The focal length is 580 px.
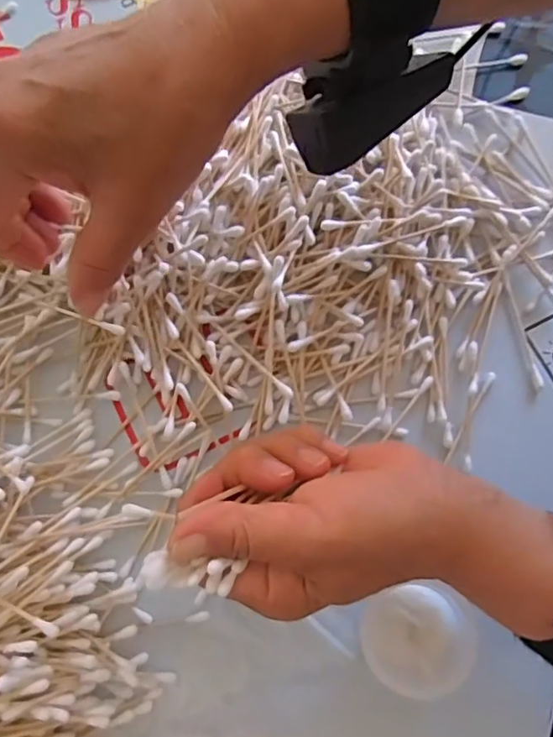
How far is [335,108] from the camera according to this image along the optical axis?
0.812 feet

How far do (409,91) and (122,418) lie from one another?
216mm

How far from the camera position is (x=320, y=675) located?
0.295m

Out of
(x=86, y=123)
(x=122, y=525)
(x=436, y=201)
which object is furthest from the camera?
(x=436, y=201)

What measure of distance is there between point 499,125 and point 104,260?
276 mm

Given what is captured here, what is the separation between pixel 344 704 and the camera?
289 mm

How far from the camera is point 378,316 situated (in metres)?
0.334

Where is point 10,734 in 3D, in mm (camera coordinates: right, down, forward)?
(-122, 167, 255)

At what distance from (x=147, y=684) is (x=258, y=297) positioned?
0.686 feet

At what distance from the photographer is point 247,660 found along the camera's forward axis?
0.296m

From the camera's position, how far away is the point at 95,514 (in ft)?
1.009

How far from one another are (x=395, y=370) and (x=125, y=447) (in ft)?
0.519

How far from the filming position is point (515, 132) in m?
0.370

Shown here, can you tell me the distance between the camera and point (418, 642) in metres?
0.284

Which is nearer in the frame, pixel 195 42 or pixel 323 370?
pixel 195 42

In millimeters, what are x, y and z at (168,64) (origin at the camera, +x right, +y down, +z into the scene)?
(-36, -100, 190)

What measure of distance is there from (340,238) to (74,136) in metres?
0.177

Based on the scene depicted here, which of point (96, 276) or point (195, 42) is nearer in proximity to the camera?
point (195, 42)

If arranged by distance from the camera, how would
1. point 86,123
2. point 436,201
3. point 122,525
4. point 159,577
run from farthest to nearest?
point 436,201
point 122,525
point 159,577
point 86,123

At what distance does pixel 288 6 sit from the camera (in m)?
0.192

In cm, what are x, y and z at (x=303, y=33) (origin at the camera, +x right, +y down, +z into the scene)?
(0.8, -11.4, 20.1)

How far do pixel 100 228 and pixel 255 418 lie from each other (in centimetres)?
14.9

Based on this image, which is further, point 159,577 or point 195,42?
point 159,577
